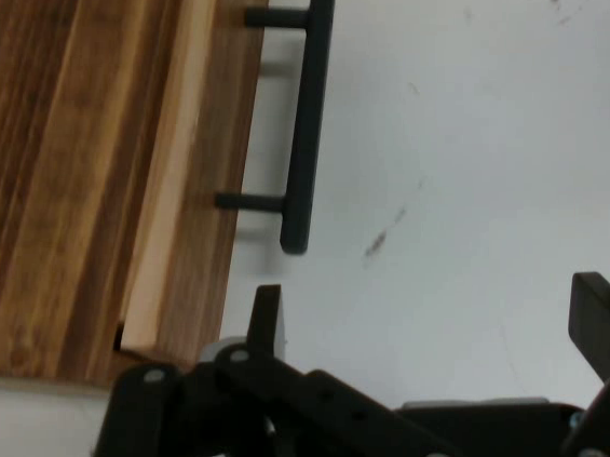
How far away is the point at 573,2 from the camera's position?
443 millimetres

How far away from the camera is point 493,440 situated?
0.11 meters

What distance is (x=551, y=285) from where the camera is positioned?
1.234ft

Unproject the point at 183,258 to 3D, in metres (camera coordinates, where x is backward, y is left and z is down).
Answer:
(-0.305, 0.057, 0.014)

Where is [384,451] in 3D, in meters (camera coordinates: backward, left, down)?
(-0.098, -0.012, 0.033)

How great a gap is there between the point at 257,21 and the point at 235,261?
0.15 metres

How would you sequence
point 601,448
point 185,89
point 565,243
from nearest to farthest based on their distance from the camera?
point 601,448 → point 185,89 → point 565,243

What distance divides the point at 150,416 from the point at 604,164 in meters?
0.36

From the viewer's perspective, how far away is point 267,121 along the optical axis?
443 millimetres

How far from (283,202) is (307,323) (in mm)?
82

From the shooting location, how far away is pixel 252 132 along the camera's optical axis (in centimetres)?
44.1

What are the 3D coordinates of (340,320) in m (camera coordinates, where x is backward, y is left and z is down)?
(-0.384, -0.021, 0.054)

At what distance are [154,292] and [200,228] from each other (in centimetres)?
6.0

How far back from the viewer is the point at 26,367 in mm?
264

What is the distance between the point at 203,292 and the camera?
34.7 centimetres

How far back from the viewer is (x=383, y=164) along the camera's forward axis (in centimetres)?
41.8

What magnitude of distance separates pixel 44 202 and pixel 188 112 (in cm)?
7.6

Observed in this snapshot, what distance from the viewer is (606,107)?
1.357ft

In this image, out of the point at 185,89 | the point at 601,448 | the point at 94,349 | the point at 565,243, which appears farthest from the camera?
the point at 565,243

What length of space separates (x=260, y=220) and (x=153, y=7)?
0.14 m

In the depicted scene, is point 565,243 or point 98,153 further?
point 565,243

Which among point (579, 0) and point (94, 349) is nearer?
point (94, 349)

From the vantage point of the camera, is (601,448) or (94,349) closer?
(601,448)
